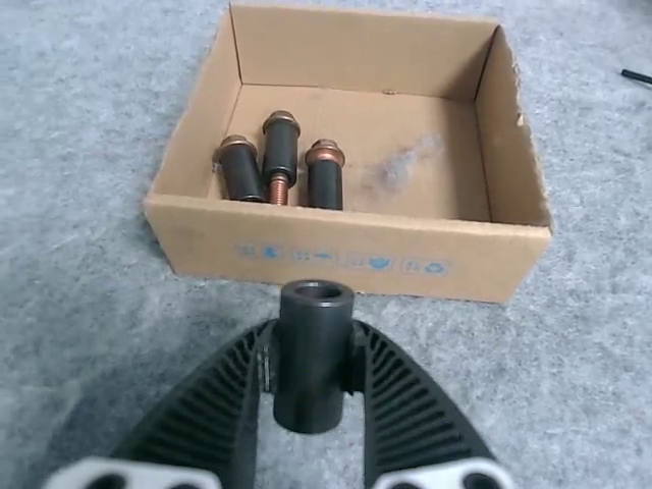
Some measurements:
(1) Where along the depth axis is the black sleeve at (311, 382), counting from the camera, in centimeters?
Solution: Close to 11.6 centimeters.
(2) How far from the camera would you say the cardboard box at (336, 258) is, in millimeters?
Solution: It's about 185 millimeters away.
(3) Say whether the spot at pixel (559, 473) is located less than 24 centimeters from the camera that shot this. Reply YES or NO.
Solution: YES
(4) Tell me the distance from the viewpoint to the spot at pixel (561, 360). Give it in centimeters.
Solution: The spot at pixel (561, 360) sits about 19.1 centimeters away.
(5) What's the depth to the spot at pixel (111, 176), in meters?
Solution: Around 0.242 meters.
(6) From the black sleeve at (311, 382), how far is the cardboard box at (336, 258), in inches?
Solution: approx 3.0 inches
